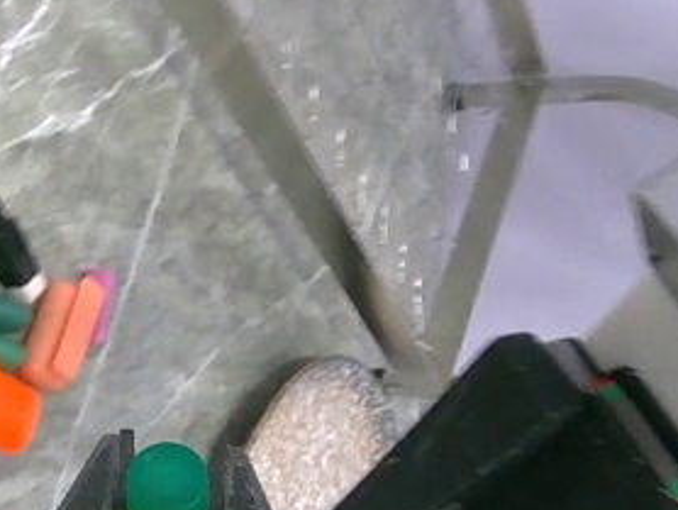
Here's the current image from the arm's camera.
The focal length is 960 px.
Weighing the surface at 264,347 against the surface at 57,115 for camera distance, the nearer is the surface at 57,115.
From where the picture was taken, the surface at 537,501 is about 19 cm away.
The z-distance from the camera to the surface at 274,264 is 54 cm.
